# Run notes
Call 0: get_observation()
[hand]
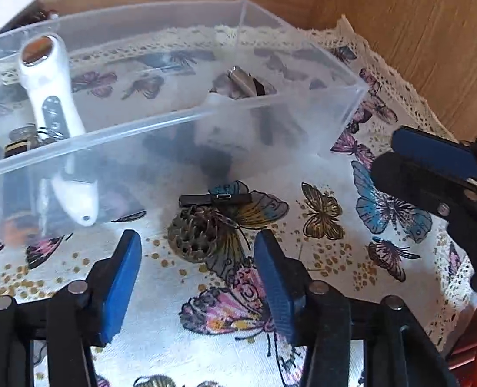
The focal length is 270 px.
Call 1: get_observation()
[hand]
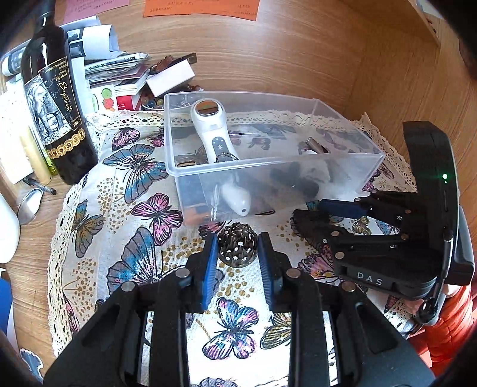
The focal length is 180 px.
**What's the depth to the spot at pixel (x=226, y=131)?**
20.3 centimeters.

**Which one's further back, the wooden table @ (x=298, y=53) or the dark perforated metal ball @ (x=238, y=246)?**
The wooden table.

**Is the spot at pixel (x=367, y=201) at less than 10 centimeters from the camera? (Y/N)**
N.

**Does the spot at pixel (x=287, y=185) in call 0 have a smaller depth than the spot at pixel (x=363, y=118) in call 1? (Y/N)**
Y.

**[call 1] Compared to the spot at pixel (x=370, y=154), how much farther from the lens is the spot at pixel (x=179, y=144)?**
7.3 centimeters.

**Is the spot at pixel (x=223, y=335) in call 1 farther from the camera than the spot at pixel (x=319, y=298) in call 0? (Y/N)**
Y.

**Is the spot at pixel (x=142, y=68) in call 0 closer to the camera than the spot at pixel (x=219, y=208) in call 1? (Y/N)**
N.

